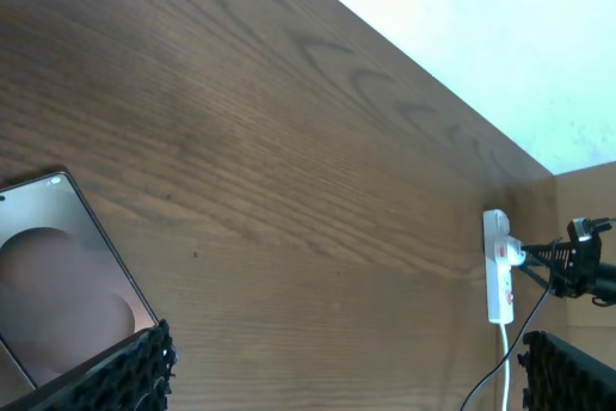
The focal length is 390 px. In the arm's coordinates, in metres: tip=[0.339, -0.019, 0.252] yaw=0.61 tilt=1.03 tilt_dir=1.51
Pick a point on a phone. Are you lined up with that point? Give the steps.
Phone: pixel (60, 299)
Spot straight below the gripper: (89, 334)
Error right in the image ≈ -0.021 m
Error up in the image ≈ 0.023 m
Image right, in the arm's axes = (cos(yaw), sin(yaw)) = (cos(0.61), sin(0.61)) = (0.820, 0.573)
Image up, in the arm's axes = (-sin(yaw), cos(yaw)) = (-0.573, 0.820)
Move = error right × image right + error up × image up = -0.021 × (0.820, 0.573) + 0.023 × (-0.573, 0.820) = (-0.030, 0.007) m
Target = tip + move = (0.339, -0.019) + (-0.030, 0.007) = (0.309, -0.012) m
Length of the move = √((-0.030)² + 0.007²) = 0.031 m
Lined up (within 0.02 m)? 0.031 ≥ 0.02, so no
